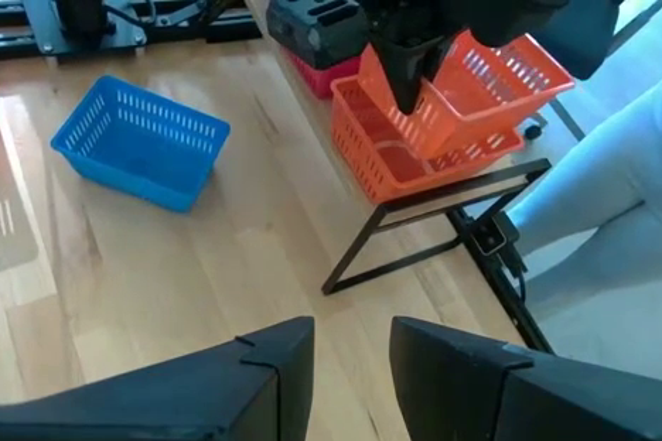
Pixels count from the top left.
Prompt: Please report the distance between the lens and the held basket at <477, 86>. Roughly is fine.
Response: The camera depth at the held basket at <477, 86> is 419 millimetres.

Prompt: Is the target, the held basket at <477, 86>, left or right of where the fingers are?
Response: In this image, the held basket at <477, 86> sits on the gripper's right.

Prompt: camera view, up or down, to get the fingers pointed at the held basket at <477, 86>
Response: To point straight at the held basket at <477, 86>, the robot's hand shifts in its camera picture up.

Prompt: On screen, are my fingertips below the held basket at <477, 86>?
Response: Yes.

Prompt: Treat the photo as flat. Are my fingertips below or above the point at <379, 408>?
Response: The fingertips appear above the point at <379, 408> in the photo.

